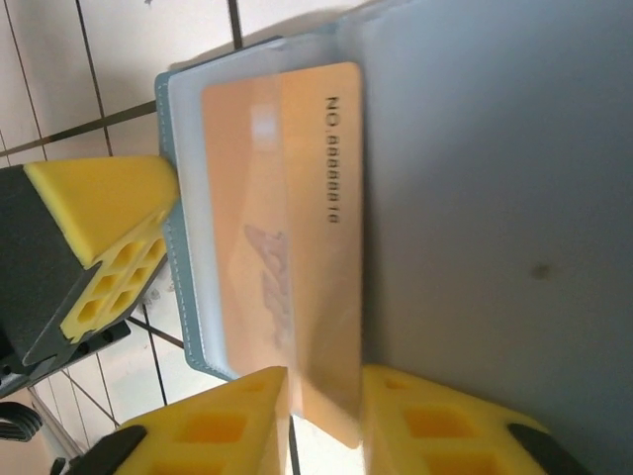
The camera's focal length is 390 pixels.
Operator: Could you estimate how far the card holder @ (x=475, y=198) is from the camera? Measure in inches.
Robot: ~3in
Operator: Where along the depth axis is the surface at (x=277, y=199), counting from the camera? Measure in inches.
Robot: ~4in
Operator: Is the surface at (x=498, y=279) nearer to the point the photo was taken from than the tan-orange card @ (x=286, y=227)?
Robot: Yes
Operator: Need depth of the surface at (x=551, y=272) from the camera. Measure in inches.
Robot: ~3in
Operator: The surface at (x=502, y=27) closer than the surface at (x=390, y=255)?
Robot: Yes
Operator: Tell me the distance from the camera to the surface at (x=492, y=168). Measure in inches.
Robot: ~3in
